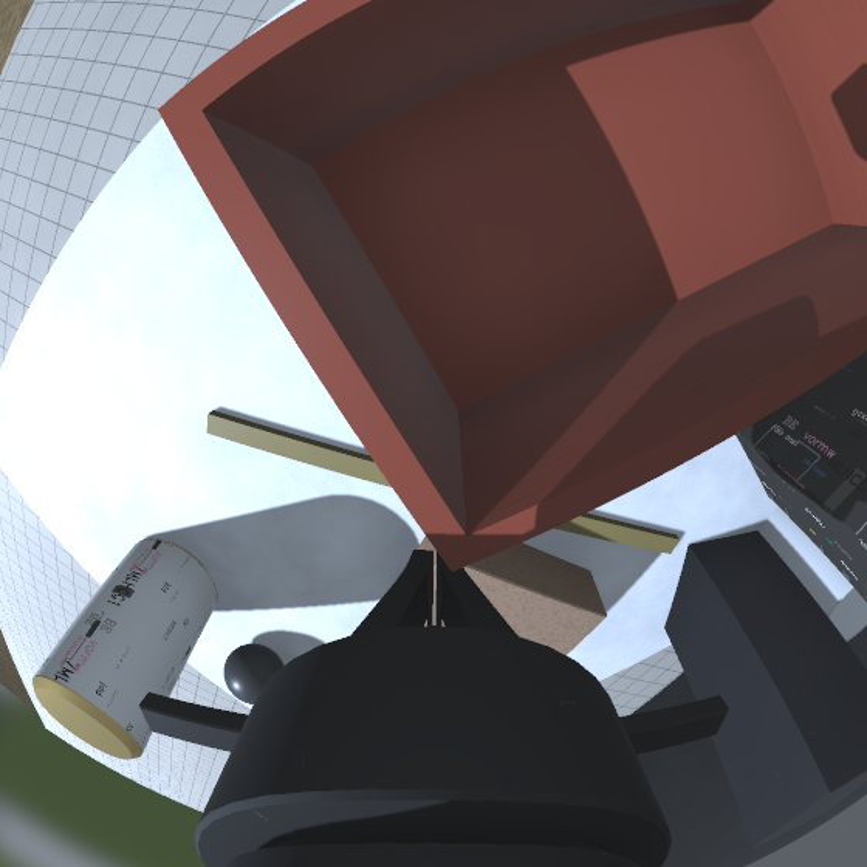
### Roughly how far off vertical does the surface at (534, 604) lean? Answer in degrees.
Approximately 90°

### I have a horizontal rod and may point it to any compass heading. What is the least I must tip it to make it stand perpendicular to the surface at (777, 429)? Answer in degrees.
Approximately 0°

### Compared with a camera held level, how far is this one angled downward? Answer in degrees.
Approximately 66°

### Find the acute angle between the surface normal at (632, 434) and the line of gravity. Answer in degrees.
Approximately 90°

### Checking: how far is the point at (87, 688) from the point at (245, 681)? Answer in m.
Approximately 0.113 meters

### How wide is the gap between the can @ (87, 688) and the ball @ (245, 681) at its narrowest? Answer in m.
Approximately 0.026 meters

